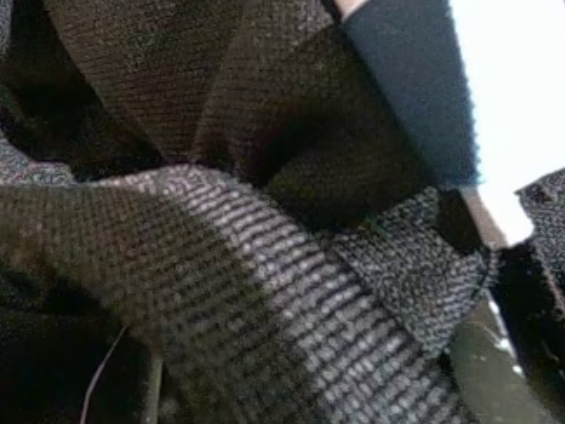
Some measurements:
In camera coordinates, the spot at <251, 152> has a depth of 0.08 m.
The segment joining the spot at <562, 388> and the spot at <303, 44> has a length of 0.05 m.
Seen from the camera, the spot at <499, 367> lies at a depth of 0.08 m.
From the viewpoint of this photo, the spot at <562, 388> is 0.08 m away.
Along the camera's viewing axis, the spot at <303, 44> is 0.07 m out.
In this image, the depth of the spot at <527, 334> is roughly 0.09 m.
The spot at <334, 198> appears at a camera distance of 0.08 m.
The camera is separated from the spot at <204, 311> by 0.07 m.
